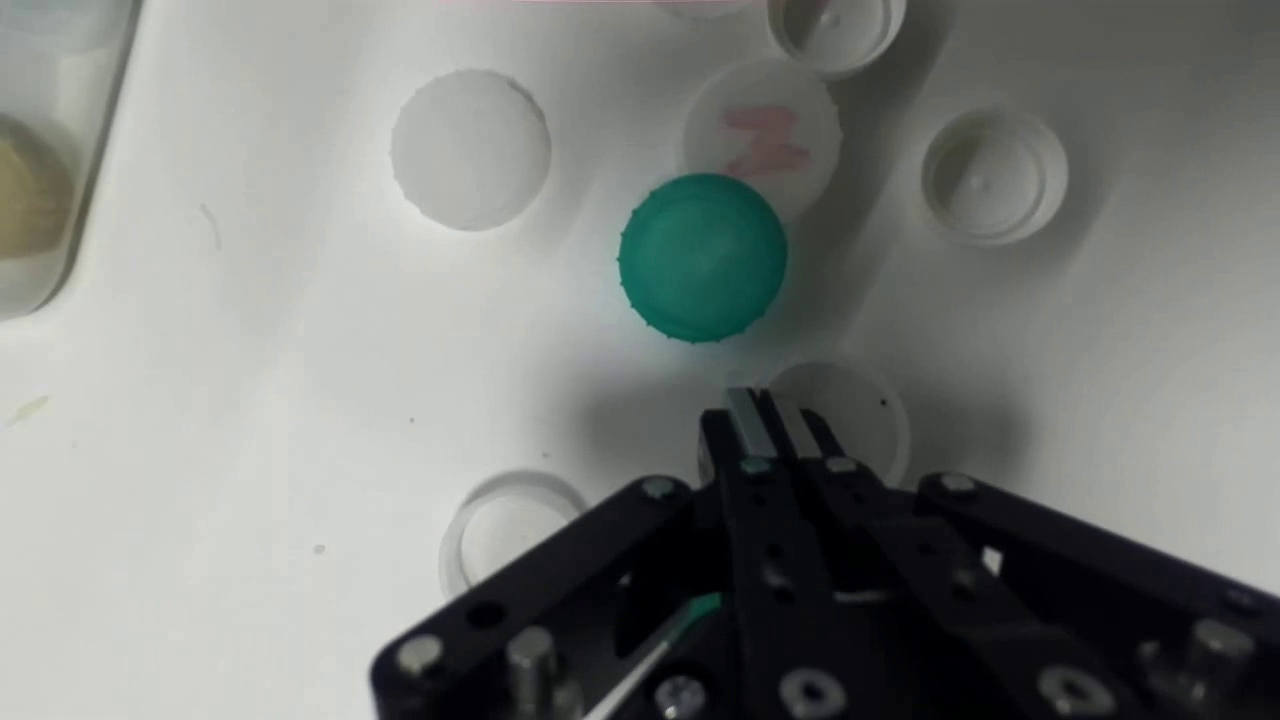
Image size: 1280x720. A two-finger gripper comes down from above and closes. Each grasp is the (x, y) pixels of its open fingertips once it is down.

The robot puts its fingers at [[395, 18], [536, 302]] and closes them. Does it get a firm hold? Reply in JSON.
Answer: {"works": true}

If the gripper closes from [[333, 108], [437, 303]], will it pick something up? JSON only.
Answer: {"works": false, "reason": "slips"}

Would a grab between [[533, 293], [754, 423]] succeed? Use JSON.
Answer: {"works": false, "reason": "slips"}

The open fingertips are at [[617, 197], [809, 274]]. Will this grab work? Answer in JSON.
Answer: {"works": true}

